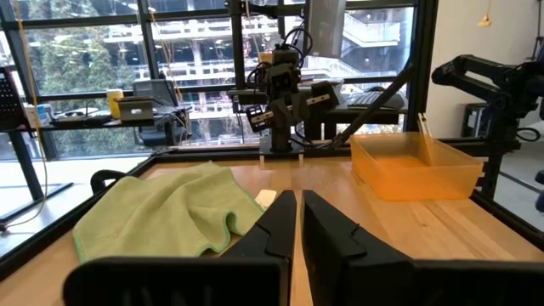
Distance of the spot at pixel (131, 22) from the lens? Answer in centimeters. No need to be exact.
282
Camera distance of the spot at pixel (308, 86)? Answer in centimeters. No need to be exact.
59
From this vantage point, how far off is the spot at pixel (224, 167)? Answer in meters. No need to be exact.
0.68
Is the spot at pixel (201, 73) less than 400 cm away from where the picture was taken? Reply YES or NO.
YES
